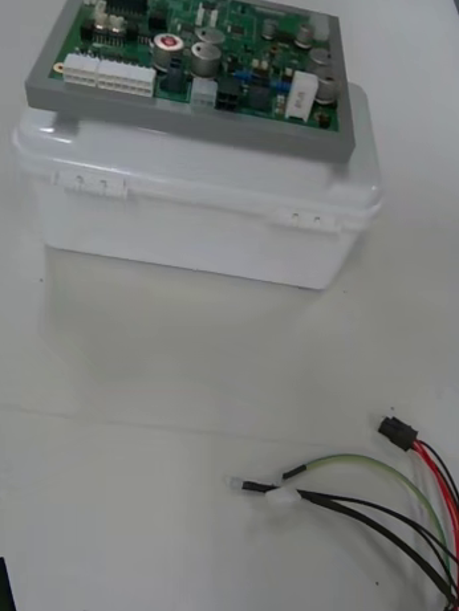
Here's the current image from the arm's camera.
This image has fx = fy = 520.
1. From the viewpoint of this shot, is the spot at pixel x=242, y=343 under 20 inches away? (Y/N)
Y
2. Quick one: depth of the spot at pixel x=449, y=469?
approximately 14.2 inches
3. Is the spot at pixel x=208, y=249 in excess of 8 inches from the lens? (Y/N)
Y
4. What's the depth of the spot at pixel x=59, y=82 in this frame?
approximately 12.2 inches
